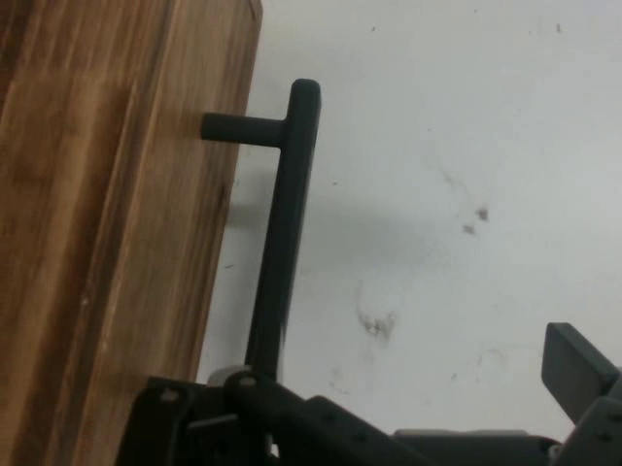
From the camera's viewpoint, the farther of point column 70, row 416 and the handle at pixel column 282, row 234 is the handle at pixel column 282, row 234.
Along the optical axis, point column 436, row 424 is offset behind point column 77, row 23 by 8 centimeters.
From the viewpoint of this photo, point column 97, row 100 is 21 centimeters away.
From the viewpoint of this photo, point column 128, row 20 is 22 centimeters away.
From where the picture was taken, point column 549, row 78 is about 35 centimeters away.
